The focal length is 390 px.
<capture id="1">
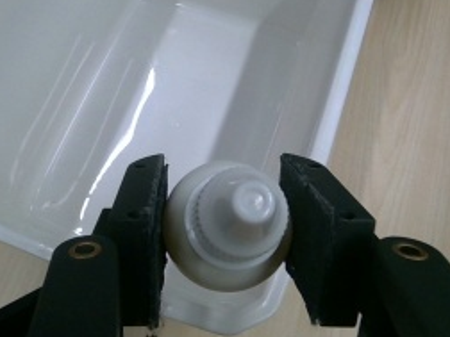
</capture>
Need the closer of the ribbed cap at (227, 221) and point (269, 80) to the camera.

Closer: the ribbed cap at (227, 221)

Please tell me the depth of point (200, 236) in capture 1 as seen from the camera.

0.085m.

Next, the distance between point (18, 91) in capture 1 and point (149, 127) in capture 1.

Roughly 0.096m in a straight line.

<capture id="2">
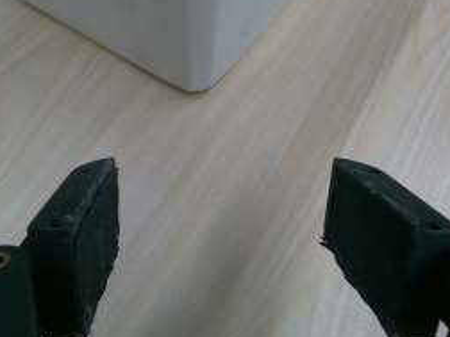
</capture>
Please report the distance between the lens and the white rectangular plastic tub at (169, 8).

About 0.153m from the camera.

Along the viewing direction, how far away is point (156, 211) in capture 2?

Looks like 0.178m.

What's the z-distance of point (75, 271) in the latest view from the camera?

It's roughly 0.070m from the lens.

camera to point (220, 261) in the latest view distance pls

It's about 0.171m away.

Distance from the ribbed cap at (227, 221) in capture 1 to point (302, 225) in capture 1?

I get 0.020m.

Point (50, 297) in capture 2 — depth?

Roughly 0.070m.

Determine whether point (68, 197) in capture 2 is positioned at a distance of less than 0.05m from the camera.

Nope

